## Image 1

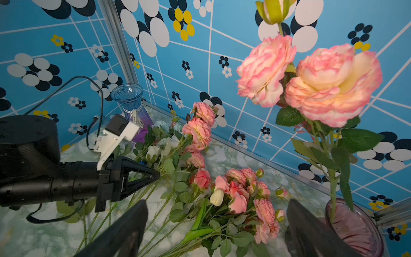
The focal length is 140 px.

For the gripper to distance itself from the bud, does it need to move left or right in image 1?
Left
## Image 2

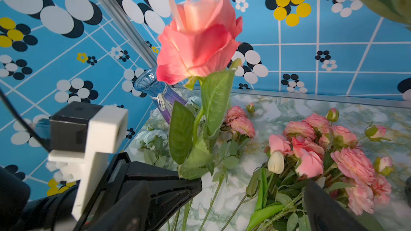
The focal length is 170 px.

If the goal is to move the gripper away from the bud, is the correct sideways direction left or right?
Left
